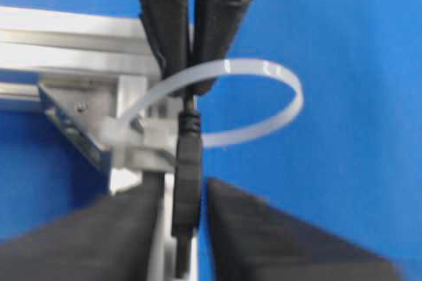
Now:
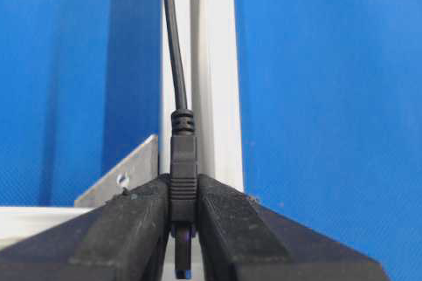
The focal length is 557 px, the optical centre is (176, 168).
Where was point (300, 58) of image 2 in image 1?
out of view
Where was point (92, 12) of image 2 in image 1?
out of view
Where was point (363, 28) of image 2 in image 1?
out of view
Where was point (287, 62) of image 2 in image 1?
out of view
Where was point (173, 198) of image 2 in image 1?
moved
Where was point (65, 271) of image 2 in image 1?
on the gripper
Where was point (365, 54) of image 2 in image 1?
out of view
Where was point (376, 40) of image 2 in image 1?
out of view
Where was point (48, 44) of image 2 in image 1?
out of view
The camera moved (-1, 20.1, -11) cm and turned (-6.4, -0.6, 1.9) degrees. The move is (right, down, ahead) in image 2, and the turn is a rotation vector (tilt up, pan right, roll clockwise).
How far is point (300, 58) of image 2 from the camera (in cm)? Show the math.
Match in image 1: out of view, so can't triangulate
Depth by eye ≈ 26.0 cm
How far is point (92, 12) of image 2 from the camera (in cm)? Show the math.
Match in image 1: out of view, so can't triangulate
Depth by eye ≈ 25.8 cm
